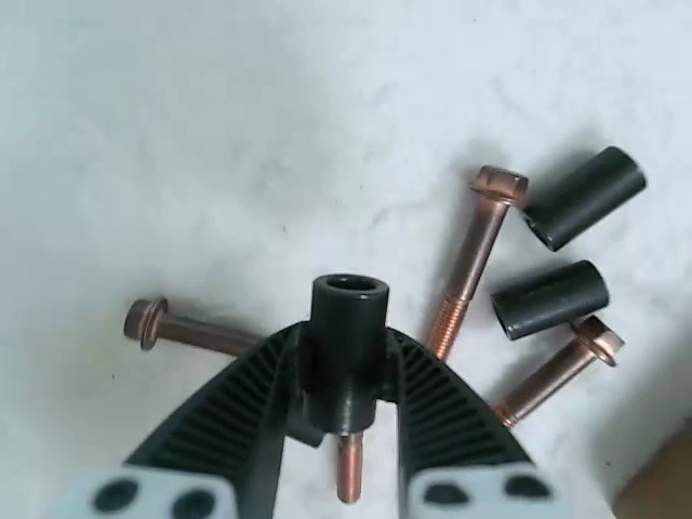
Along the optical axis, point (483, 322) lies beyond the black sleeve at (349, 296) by 0.068 m.
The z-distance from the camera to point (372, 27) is 0.159 m.
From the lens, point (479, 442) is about 0.087 m away.
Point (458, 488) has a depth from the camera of 0.075 m.
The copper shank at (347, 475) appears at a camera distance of 0.189 m.
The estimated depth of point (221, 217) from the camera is 0.175 m.
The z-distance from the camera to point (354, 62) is 0.161 m.
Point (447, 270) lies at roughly 0.179 m from the camera.
